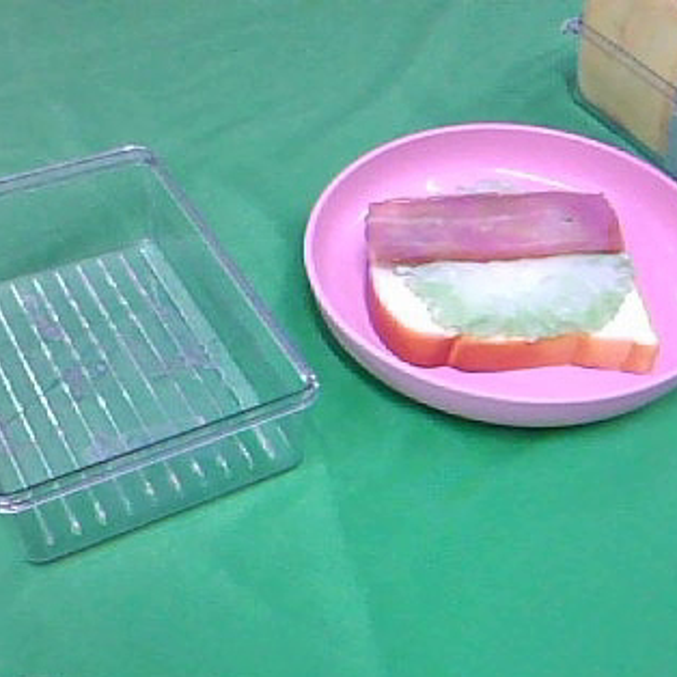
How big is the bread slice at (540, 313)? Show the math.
Physical size ≈ 13.0 cm
Opposite edges: (371, 313), (647, 313)
Size in the image = 647 − 371 = 276 px
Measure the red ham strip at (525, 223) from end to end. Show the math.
Physical size ≈ 12.7 cm
Opposite edges: (366, 232), (616, 219)
Size in the image = √((616 − 366)² + (232 − 219)²) = 250 px
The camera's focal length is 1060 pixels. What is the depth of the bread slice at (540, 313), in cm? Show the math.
Distance = focal length × physical size ÷ size in the image = 1060 × 13.0 ÷ 276 = 49.9 cm
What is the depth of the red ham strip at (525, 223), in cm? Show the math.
Distance = focal length × physical size ÷ size in the image = 1060 × 12.7 ÷ 250 = 53.8 cm
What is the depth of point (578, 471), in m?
0.471
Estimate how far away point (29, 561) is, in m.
0.424
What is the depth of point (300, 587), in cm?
42.4
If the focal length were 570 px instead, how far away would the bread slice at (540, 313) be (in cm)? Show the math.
Distance = focal length × physical size ÷ size in the image = 570 × 13.0 ÷ 276 = 26.8 cm
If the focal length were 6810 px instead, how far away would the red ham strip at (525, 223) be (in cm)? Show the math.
Distance = focal length × physical size ÷ size in the image = 6810 × 12.7 ÷ 250 = 345.9 cm
